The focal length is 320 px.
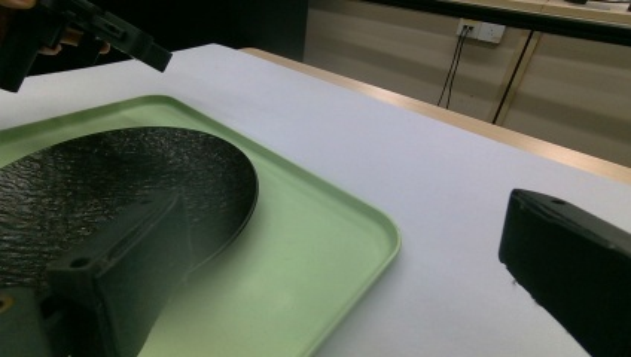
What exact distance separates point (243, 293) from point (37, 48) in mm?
295

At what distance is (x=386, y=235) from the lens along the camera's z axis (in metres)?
0.257

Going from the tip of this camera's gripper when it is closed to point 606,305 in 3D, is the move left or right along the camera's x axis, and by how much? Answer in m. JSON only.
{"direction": "right", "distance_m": 0.047}

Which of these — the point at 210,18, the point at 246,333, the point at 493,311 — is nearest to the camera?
the point at 246,333

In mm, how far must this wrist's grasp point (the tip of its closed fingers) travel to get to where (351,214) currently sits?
167

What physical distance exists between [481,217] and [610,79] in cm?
131.1

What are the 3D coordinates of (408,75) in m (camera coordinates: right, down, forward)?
(0.435, -0.480, 1.503)

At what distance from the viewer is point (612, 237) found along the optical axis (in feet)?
0.205

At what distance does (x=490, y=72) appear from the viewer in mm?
1332

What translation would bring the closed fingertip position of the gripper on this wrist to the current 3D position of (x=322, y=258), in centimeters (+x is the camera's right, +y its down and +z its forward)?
(-0.4, 5.2, 12.5)

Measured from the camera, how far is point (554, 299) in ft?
0.237

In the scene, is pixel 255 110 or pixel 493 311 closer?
pixel 493 311

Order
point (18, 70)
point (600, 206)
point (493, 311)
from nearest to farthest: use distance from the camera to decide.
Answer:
point (493, 311), point (18, 70), point (600, 206)

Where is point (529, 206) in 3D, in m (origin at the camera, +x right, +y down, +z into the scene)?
(0.051, 0.007, 0.076)

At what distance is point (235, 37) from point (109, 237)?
45.34 inches

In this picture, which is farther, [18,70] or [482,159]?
[482,159]

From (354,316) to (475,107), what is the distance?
145.7 centimetres

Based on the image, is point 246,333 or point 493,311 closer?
point 246,333

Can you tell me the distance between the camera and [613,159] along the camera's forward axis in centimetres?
126.8

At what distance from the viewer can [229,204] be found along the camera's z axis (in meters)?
0.255

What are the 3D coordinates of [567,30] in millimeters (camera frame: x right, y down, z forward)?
(696, -407, 885)

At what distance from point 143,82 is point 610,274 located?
55.8cm

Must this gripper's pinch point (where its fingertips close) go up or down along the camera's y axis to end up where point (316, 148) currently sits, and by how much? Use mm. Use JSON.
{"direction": "up", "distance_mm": 41}

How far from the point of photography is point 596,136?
125.3 centimetres

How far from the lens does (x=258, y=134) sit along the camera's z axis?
15.16 inches

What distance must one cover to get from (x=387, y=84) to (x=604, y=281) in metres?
1.614

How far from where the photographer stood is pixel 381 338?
0.194m
